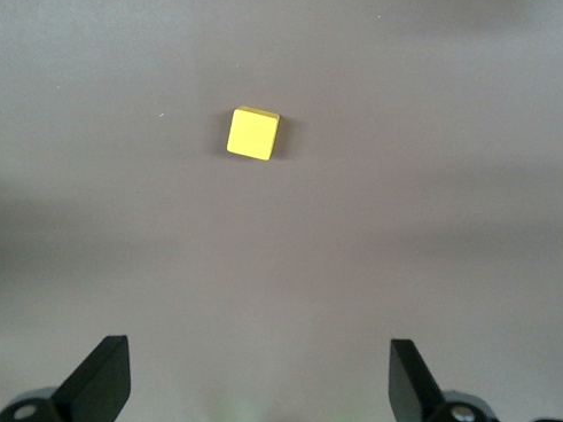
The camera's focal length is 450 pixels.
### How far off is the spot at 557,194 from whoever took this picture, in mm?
Depth: 554 millimetres.

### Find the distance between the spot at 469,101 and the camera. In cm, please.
52.4 centimetres or so.

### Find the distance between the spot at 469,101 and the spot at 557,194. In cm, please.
approx 17.1 centimetres

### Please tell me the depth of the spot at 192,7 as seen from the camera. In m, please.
Around 0.507 metres.

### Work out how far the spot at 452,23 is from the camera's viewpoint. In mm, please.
496 millimetres from the camera.

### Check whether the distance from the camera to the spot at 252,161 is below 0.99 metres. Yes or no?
Yes.

